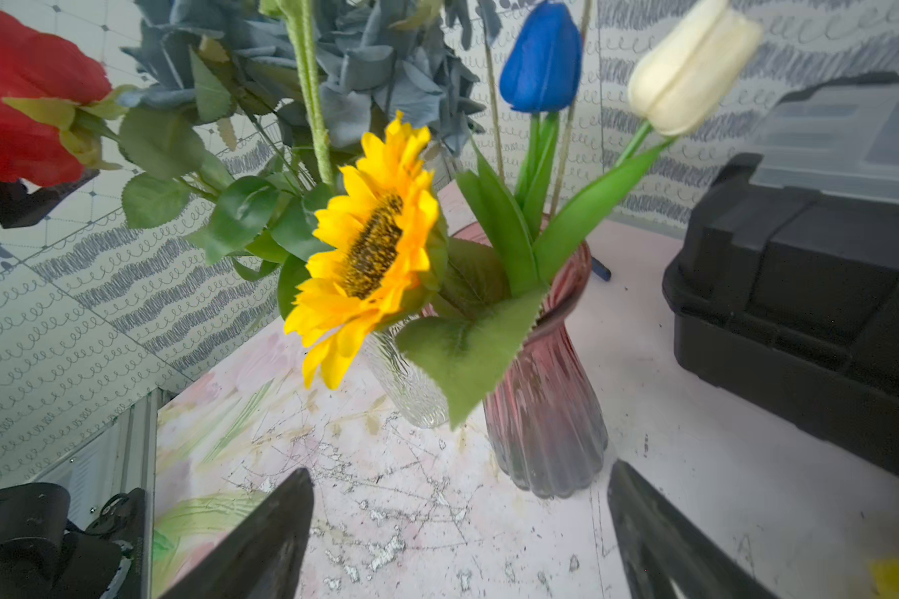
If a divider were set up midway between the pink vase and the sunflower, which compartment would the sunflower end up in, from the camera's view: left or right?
Left.
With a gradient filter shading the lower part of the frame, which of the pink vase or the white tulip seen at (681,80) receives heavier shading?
The pink vase.
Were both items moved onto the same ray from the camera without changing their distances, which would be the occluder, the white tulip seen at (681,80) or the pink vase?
The white tulip.
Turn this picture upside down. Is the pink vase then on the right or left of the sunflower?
Left.
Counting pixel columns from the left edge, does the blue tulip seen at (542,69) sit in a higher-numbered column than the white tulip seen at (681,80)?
No.
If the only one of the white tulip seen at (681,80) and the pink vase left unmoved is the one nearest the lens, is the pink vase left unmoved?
No.
